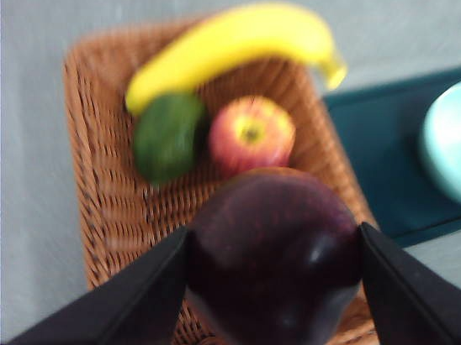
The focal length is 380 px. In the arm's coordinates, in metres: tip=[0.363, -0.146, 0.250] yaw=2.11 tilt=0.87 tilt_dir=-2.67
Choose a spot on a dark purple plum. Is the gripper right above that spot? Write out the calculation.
Dark purple plum: pixel (273, 257)
Spot straight below the gripper: (278, 235)
Gap right in the image ≈ -0.004 m
Gap up in the image ≈ -0.012 m
Image right, in the arm's axes = (cos(yaw), sin(yaw)) = (cos(2.11), sin(2.11)) = (-0.513, 0.858)
Image up, in the arm's axes = (-sin(yaw), cos(yaw)) = (-0.858, -0.513)
Move = gap right × image right + gap up × image up = -0.004 × (-0.513, 0.858) + (-0.012) × (-0.858, -0.513) = (0.012, 0.003) m
Goal = tip + move = (0.363, -0.146) + (0.012, 0.003) = (0.375, -0.143) m
Length of the move = √(0.012² + 0.003²) = 0.012 m
Lined up (within 0.02 m)? 0.012 < 0.02, so yes
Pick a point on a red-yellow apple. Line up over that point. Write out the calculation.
Red-yellow apple: pixel (251, 133)
Spot straight below the gripper: (278, 235)
Gap right in the image ≈ -0.010 m
Gap up in the image ≈ 0.118 m
Image right, in the arm's axes = (cos(yaw), sin(yaw)) = (cos(2.11), sin(2.11)) = (-0.513, 0.858)
Image up, in the arm's axes = (-sin(yaw), cos(yaw)) = (-0.858, -0.513)
Move = gap right × image right + gap up × image up = -0.010 × (-0.513, 0.858) + 0.118 × (-0.858, -0.513) = (-0.096, -0.069) m
Goal = tip + move = (0.363, -0.146) + (-0.096, -0.069) = (0.267, -0.215) m
Length of the move = √((-0.096)² + (-0.069)²) = 0.118 m
Lined up before the move (within 0.02 m)? 0.118 ≥ 0.02, so no
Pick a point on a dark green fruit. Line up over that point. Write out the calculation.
Dark green fruit: pixel (168, 134)
Spot straight below the gripper: (278, 235)
Gap right in the image ≈ -0.074 m
Gap up in the image ≈ 0.119 m
Image right, in the arm's axes = (cos(yaw), sin(yaw)) = (cos(2.11), sin(2.11)) = (-0.513, 0.858)
Image up, in the arm's axes = (-sin(yaw), cos(yaw)) = (-0.858, -0.513)
Move = gap right × image right + gap up × image up = -0.074 × (-0.513, 0.858) + 0.119 × (-0.858, -0.513) = (-0.064, -0.125) m
Goal = tip + move = (0.363, -0.146) + (-0.064, -0.125) = (0.299, -0.271) m
Length of the move = √((-0.064)² + (-0.125)²) = 0.140 m
Lined up before the move (within 0.02 m)? 0.140 ≥ 0.02, so no
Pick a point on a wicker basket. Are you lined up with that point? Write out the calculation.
Wicker basket: pixel (97, 169)
Spot straight below the gripper: (278, 235)
Gap right in the image ≈ -0.124 m
Gap up in the image ≈ 0.091 m
Image right, in the arm's axes = (cos(yaw), sin(yaw)) = (cos(2.11), sin(2.11)) = (-0.513, 0.858)
Image up, in the arm's axes = (-sin(yaw), cos(yaw)) = (-0.858, -0.513)
Move = gap right × image right + gap up × image up = -0.124 × (-0.513, 0.858) + 0.091 × (-0.858, -0.513) = (-0.014, -0.153) m
Goal = tip + move = (0.363, -0.146) + (-0.014, -0.153) = (0.349, -0.299) m
Length of the move = √((-0.014)² + (-0.153)²) = 0.154 m
Lined up (within 0.02 m)? 0.154 ≥ 0.02, so no
